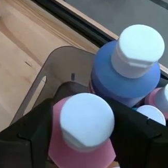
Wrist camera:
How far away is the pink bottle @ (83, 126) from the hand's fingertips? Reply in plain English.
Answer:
From the fingertips, the distance to the pink bottle @ (83, 126) comes to 1.1 in.
